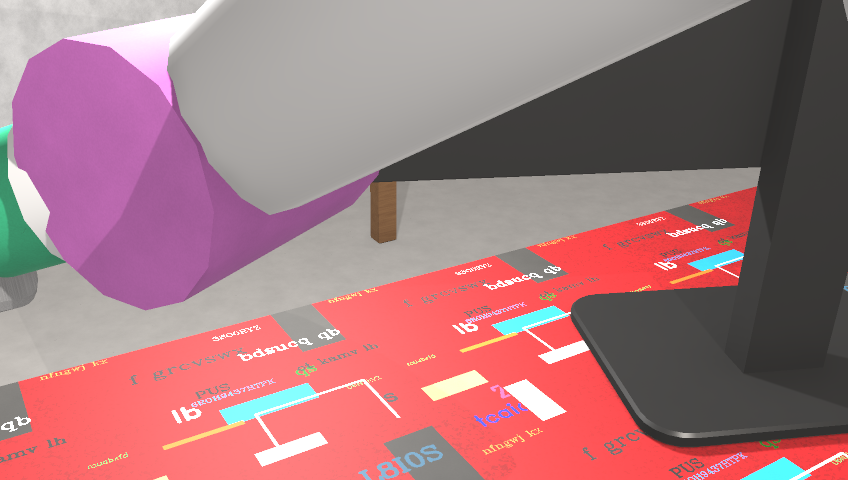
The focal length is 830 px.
### How far is the surface at [89, 478] from me, looking through this camera?
A. 43.9 centimeters
B. 73.3 centimeters
A.

### Depth of the surface at [242, 211] from the viewer?
A. 29.6 centimeters
B. 16.0 centimeters
C. 54.9 centimeters
A.

### depth from camera for the surface at [821, 390]
A. 33.8 centimeters
B. 22.5 centimeters
C. 15.0 centimeters
D. 50.6 centimeters
D.

### Find the real distance, not the image one, between the surface at [619, 116] and the surface at [590, 244].
A. 4.9 centimeters
B. 15.2 centimeters
C. 8.7 centimeters
D. 26.7 centimeters
D.

### Determine whether the surface at [847, 295] is located at a distance greater than 150 centimeters from the camera.
A. No
B. Yes
A.

